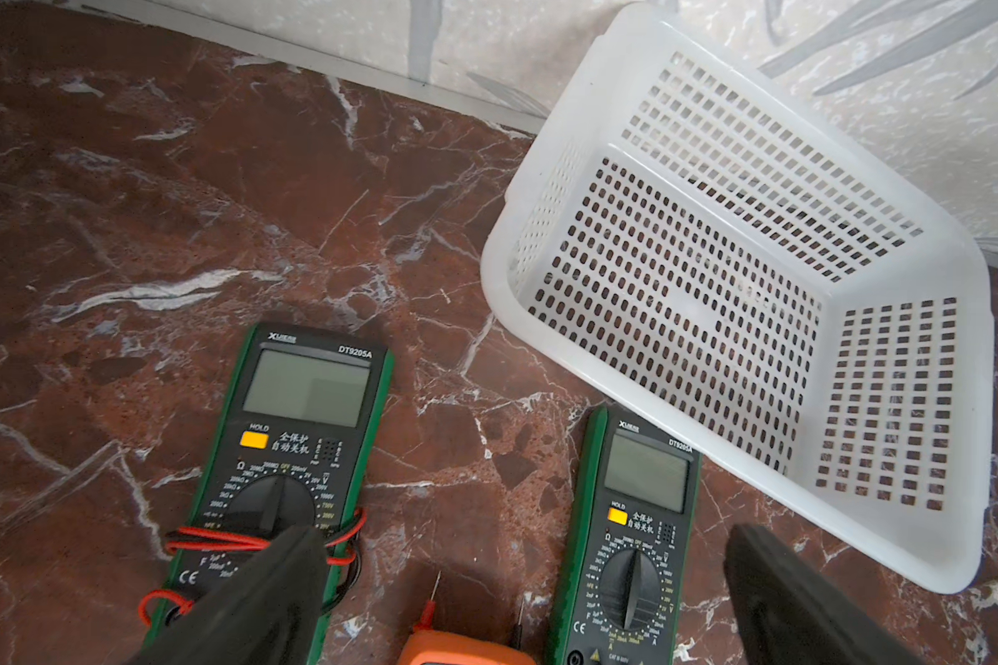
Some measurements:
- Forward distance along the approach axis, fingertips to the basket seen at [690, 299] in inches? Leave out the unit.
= 10.7
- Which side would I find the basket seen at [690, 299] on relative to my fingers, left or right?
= right
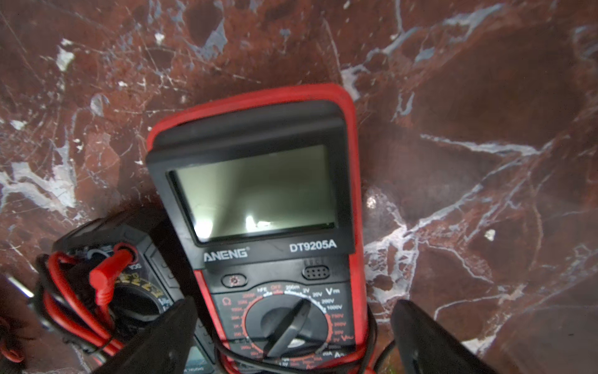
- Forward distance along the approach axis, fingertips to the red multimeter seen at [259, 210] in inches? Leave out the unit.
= 0.5
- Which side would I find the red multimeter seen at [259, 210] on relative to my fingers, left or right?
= left
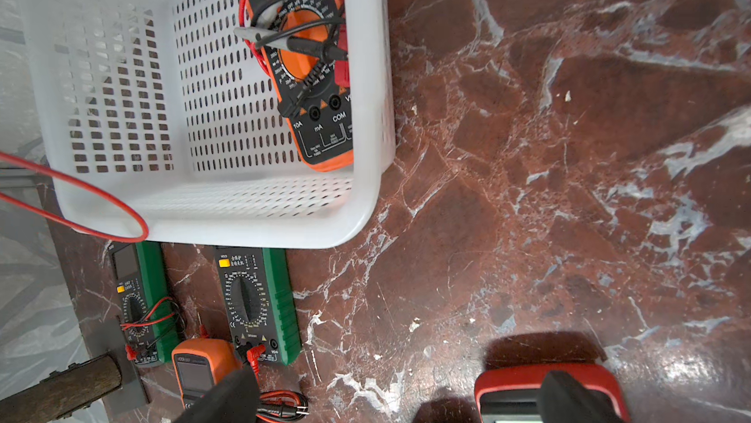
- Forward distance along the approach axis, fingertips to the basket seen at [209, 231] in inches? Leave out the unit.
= 4.0
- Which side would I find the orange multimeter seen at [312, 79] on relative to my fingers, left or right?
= left
